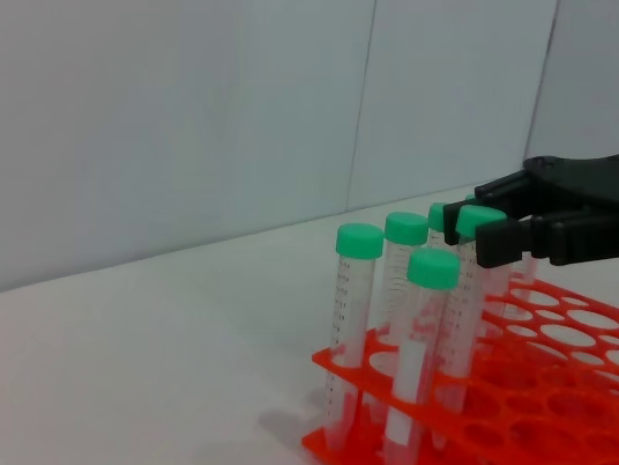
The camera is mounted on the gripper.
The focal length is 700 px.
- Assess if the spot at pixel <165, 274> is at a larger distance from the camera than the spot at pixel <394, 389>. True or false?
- true
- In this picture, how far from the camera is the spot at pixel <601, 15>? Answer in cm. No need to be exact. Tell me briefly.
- The z-distance from the camera to the spot at pixel <601, 15> is 90 centimetres.
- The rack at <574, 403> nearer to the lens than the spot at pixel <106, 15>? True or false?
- true
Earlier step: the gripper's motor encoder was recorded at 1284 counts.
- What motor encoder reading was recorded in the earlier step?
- The recorded motor encoder reading was 1284 counts.
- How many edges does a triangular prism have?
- A triangular prism has nine edges.
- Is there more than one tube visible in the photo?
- Yes, several tubes are visible.
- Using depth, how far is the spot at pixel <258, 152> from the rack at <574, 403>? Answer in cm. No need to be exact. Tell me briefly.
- Going straight from the spot at pixel <258, 152> to the rack at <574, 403> covers 37 centimetres.
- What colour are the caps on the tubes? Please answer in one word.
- Green
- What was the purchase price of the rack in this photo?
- The photo cannot tell.
